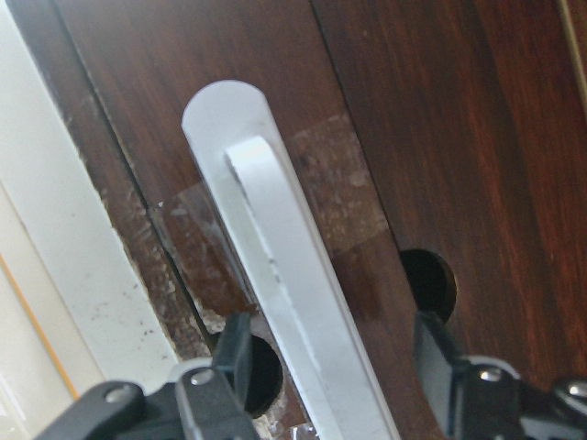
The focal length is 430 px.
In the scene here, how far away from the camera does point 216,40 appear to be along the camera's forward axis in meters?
0.143

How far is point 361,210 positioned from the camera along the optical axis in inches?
6.34

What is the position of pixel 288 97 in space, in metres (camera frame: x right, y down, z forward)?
(-0.004, -0.042, 0.150)

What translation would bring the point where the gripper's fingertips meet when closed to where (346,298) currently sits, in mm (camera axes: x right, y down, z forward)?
(6, -8, 4)

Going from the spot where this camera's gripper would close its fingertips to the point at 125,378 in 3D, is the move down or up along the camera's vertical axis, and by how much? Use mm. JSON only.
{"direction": "down", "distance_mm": 21}

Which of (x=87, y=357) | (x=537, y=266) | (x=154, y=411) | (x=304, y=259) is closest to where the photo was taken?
(x=154, y=411)

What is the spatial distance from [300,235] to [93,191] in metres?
0.077

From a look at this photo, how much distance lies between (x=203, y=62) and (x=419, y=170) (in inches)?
3.48

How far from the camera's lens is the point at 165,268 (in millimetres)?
150

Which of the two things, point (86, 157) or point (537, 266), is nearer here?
point (86, 157)

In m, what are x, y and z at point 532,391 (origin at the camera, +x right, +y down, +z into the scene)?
(0.058, 0.044, 0.108)

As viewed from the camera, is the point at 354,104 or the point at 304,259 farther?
the point at 354,104

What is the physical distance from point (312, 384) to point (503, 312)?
0.088m

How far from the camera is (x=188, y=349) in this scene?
15.5cm

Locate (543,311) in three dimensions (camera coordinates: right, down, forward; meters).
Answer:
(0.105, 0.040, 0.185)

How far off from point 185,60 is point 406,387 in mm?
149

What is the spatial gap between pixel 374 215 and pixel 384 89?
47mm

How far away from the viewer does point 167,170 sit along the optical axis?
14.5 centimetres

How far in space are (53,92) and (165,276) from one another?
0.070m

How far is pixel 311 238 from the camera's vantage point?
4.83 inches

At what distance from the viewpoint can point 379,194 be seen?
164mm

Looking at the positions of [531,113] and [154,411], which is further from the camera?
[531,113]

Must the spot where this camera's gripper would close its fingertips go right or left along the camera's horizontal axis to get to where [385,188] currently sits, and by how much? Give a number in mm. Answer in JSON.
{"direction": "right", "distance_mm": 21}

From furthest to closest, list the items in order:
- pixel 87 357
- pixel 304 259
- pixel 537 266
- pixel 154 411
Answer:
1. pixel 537 266
2. pixel 87 357
3. pixel 304 259
4. pixel 154 411

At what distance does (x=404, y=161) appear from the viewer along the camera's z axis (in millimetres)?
164

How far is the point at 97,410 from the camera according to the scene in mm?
93

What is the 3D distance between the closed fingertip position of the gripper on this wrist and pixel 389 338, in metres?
0.027
